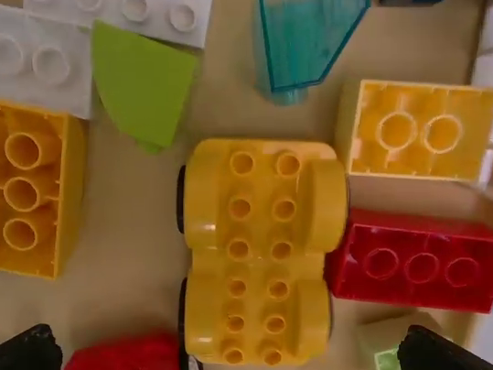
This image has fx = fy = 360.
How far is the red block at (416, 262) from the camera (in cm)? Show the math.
Actual size ≈ 3.6 cm
Endpoints: (412, 305), (422, 217)
Size in pixels = sqrt((422 - 412)^2 + (305 - 217)^2) = 89 px
Distance = focal length * actual size / size in pixels = 360 * 3.6 / 89 = 14.6 cm
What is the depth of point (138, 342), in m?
0.157
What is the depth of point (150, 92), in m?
0.110
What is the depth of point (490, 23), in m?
0.130
